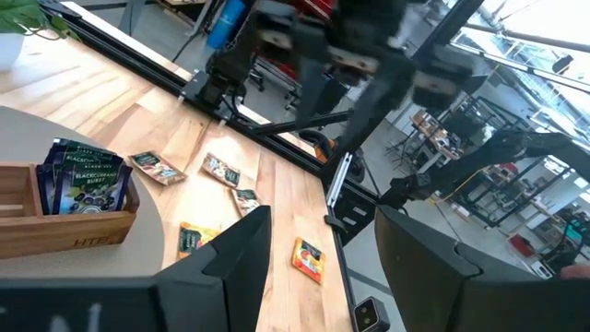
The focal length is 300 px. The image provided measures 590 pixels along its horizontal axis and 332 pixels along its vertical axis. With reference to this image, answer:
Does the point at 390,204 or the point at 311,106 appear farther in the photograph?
the point at 390,204

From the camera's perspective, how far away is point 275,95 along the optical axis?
4155 millimetres

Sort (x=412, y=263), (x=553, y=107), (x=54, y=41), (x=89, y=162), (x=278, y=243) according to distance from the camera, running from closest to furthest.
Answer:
(x=412, y=263)
(x=89, y=162)
(x=278, y=243)
(x=54, y=41)
(x=553, y=107)

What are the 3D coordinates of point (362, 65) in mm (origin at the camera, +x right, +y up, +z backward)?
(55, 88, -253)

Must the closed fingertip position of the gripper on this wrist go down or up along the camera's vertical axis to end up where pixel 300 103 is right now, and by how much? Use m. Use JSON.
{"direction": "up", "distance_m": 0.070}

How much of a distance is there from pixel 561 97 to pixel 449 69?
18.800 feet

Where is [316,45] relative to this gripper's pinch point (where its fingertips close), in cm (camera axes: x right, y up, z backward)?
(0.5, 11.7, -12.8)

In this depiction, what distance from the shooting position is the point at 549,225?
4.62 metres

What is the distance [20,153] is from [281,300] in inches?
14.86

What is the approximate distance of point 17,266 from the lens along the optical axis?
0.881 ft

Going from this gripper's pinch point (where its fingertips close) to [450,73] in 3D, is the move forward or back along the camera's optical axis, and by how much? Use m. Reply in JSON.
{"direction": "forward", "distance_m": 0.120}

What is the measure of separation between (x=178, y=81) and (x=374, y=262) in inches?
86.97

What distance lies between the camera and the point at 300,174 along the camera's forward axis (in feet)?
2.54

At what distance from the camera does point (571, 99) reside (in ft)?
14.18

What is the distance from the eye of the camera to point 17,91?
1.384 feet

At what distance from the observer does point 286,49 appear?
268 mm

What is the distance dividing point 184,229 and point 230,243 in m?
0.37

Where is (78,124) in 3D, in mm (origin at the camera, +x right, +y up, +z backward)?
(-329, 67, -445)

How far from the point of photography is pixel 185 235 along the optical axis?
16.03 inches

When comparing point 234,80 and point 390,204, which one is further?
point 390,204

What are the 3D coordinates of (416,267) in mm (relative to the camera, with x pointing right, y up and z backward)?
(31, -26, -76)

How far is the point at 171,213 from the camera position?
42.4 centimetres

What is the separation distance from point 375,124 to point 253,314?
2.348 ft

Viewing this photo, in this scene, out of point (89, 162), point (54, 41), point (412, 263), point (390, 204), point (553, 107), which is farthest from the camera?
point (553, 107)

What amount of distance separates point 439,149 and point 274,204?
5.11 m

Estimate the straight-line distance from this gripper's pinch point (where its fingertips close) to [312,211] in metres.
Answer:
0.57

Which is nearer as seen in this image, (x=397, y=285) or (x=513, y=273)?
(x=513, y=273)
